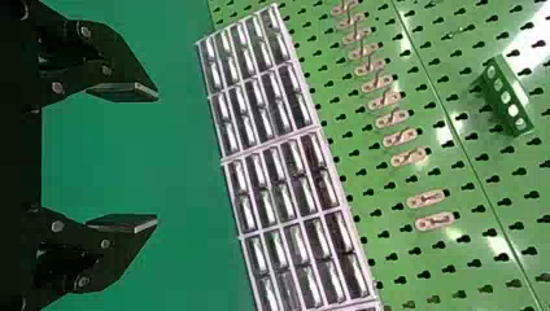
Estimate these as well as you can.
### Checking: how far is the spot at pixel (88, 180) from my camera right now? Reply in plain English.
The photo places the spot at pixel (88, 180) at a depth of 29.5 cm.

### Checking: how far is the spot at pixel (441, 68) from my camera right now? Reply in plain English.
The photo places the spot at pixel (441, 68) at a depth of 65.6 cm.

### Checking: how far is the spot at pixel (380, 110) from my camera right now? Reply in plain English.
The photo places the spot at pixel (380, 110) at a depth of 67.8 cm.

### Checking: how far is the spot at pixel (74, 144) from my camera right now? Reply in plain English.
The photo places the spot at pixel (74, 144) at a depth of 29.4 cm.

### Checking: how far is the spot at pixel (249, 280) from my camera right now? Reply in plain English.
The photo places the spot at pixel (249, 280) at a depth of 54.2 cm.

